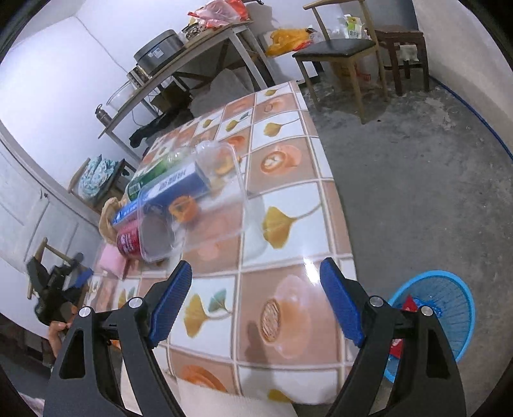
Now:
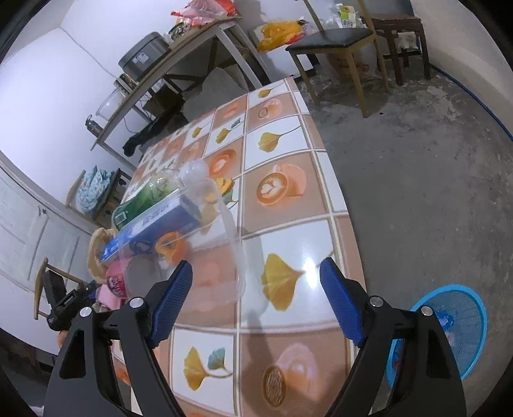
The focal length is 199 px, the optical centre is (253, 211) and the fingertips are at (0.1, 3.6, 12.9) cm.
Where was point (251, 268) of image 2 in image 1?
[254, 219]
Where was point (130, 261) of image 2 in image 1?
[144, 218]
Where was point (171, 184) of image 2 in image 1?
[187, 158]
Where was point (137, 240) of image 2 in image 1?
[151, 203]
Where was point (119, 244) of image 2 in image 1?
[135, 207]
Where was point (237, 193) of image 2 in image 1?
[244, 167]
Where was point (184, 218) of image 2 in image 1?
[197, 184]
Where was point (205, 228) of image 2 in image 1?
[214, 195]
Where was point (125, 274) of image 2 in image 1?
[140, 227]
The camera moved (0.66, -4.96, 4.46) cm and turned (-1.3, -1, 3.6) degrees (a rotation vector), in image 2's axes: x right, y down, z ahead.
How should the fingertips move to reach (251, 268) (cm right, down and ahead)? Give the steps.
Match in image 1: (254, 219)
Lens distortion: small
Corrected for the turn = (254, 219) rotated by (1.3, 1, -3.6) degrees = (258, 214)
Shift in y = 214 - 268 = -54 px
Pixels from centre = 214 - 211 = 3 px
Depth = (focal length · move down - pixels from centre · move ahead) / shift = (199 · (-4.96) - 3 · 4.46) / (-54) = (-987.04 - 13.38) / (-54) = -1000.42 / (-54) = 18.5 cm
Right of the camera = (x - centre x) · depth / focal length = (251 - 253) · 18.5 / 199 = -0.2 cm
Down from the camera = (y - centre y) · depth / focal length = (268 - 211) · 18.5 / 199 = 5.3 cm
Offset = (right, down, depth) - fingertips = (-0.2, 5.3, 18.5) - (0.1, 3.6, 12.9) = (-0.3, 1.7, 5.6) cm
Between the fingers? no
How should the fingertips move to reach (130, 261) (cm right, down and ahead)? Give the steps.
Match in image 1: (144, 218)
Lens distortion: too large to triangulate
Estimated depth ≈ 20.7 cm
Right of the camera ≈ -15.5 cm
Down from the camera ≈ 6.2 cm
Offset = (right, down, depth) - fingertips = (-15.5, 6.2, 20.7) - (0.1, 3.6, 12.9) = (-15.6, 2.6, 7.8) cm
Between the fingers? no
